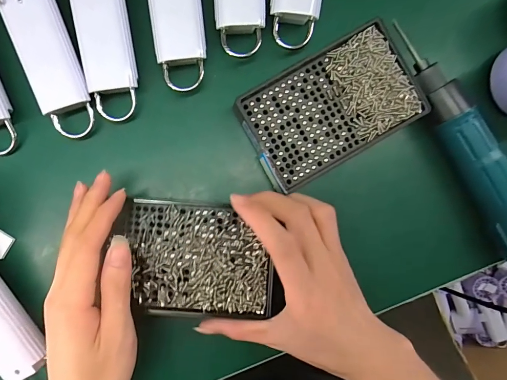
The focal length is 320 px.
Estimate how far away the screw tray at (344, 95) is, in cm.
27.9
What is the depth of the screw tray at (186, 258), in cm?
25.5
